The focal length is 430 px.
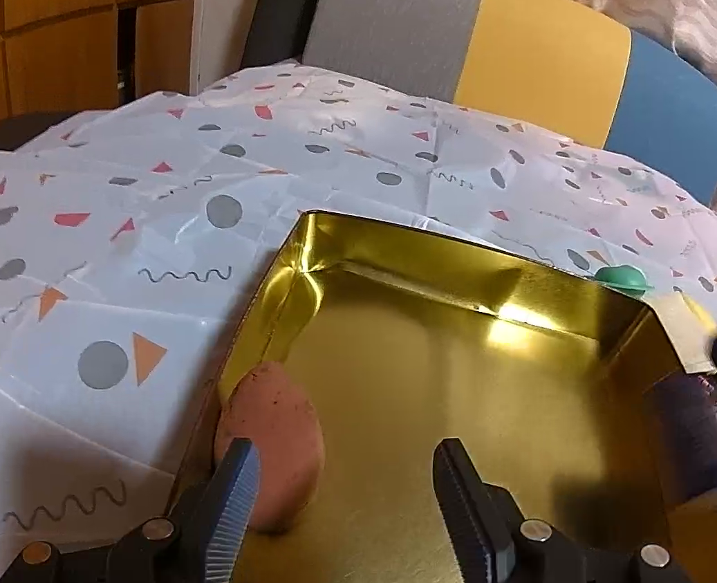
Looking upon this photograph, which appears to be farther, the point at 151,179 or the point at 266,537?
the point at 151,179

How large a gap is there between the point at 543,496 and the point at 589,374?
0.390 feet

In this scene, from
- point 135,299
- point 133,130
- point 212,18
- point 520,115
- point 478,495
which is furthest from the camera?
point 212,18

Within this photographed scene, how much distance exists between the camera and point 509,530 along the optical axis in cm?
7.2

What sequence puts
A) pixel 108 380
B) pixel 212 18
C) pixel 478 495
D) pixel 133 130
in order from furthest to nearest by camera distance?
pixel 212 18 > pixel 133 130 > pixel 108 380 > pixel 478 495

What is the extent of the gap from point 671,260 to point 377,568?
2.000 feet

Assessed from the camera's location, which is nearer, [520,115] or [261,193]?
[261,193]

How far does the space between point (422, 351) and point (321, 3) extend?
981 mm

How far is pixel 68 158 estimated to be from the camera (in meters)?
0.393

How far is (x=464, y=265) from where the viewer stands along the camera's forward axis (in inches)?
11.55

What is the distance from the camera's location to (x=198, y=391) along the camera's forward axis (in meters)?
0.218

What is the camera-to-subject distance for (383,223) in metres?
0.283

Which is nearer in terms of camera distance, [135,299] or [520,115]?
[135,299]

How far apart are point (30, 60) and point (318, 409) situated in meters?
0.963

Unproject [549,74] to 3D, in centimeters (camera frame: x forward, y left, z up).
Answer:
(83.1, -44.4, 51.7)

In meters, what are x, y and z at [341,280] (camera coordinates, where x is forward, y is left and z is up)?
(0.305, 0.012, 0.008)

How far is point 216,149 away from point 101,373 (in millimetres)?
324

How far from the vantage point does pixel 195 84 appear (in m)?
1.317

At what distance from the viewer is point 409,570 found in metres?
0.162

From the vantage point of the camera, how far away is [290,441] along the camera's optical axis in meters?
0.162

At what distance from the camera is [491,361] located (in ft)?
0.895

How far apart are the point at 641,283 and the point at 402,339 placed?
0.261 meters

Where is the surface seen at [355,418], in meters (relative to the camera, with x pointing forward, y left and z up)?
(0.221, 0.001, -0.068)
